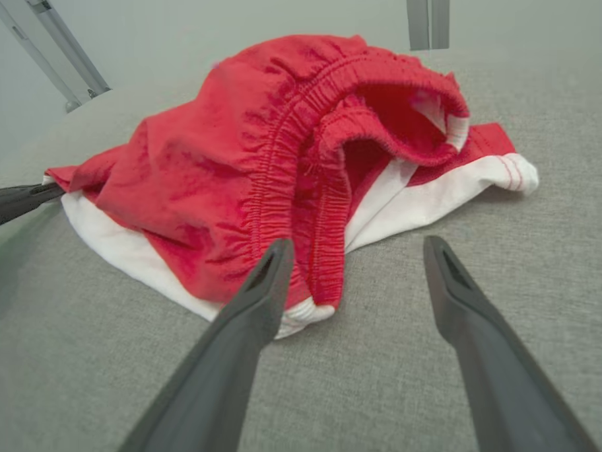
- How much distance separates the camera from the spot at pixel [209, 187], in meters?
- ~0.165 m.
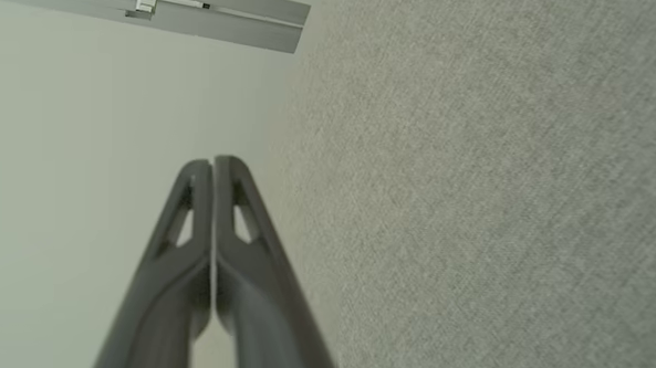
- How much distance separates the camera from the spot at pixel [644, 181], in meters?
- ~0.171 m.
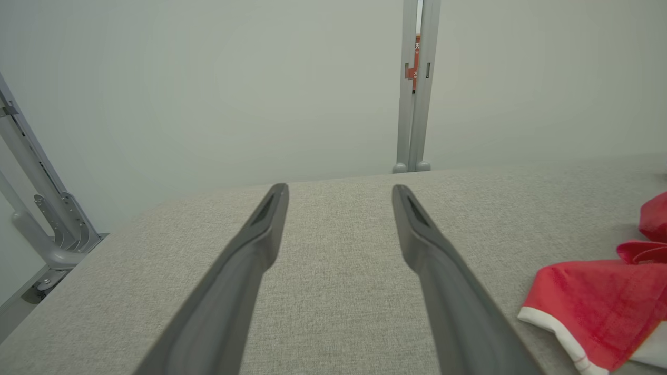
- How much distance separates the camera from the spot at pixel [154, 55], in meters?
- ~0.559 m.
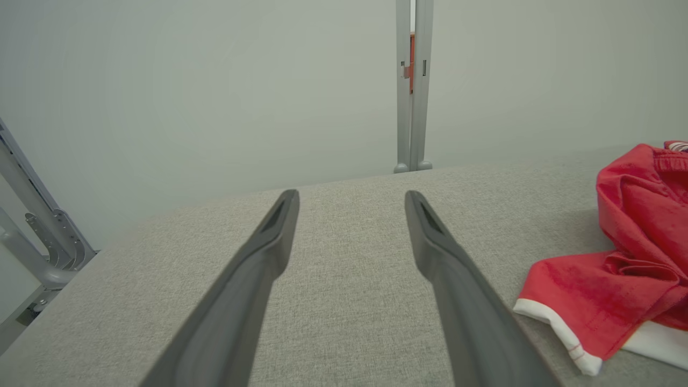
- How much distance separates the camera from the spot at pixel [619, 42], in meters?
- ~0.617 m.
